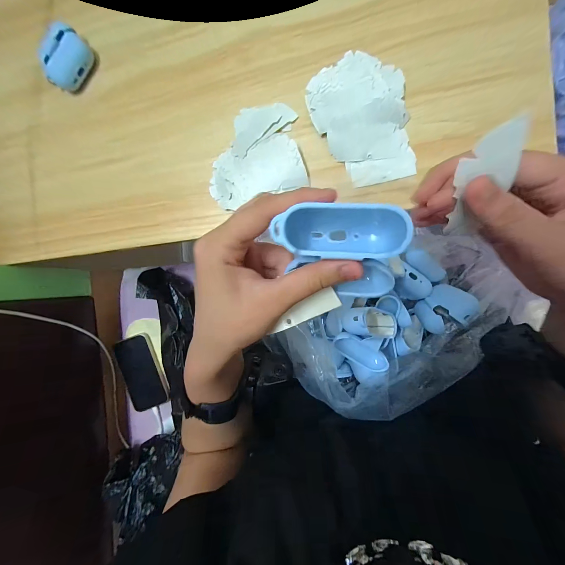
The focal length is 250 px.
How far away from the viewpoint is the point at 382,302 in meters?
0.293

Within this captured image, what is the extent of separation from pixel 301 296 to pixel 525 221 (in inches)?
4.74

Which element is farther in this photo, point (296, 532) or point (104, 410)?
point (104, 410)

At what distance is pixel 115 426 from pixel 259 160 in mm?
568

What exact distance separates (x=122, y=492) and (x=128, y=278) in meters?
0.385

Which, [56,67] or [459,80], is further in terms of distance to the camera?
[56,67]

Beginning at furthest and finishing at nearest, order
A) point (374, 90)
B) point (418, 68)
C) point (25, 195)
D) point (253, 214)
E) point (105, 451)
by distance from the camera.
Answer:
point (105, 451) > point (25, 195) > point (418, 68) > point (374, 90) > point (253, 214)

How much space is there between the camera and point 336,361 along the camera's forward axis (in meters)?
0.284

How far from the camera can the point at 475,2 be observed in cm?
27.8

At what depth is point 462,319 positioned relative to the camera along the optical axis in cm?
27.6

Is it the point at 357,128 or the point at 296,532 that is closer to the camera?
the point at 296,532

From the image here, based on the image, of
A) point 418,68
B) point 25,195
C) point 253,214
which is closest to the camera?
point 253,214

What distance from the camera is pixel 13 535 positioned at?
0.202 metres

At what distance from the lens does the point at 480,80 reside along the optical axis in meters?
0.274

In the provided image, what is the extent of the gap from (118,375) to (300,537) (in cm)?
51.4

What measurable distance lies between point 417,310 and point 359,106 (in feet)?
0.815

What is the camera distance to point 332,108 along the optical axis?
0.271 metres

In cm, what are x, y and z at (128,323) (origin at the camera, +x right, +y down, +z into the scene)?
(-32.2, 8.6, 52.2)

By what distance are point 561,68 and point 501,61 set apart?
0.257 m

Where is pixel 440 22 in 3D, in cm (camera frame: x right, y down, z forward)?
(18.6, -30.6, 29.4)

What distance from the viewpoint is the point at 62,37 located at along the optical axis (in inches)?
12.48

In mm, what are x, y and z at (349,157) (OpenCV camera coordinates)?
(76, -142, 285)

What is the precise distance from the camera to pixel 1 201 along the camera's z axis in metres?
0.402
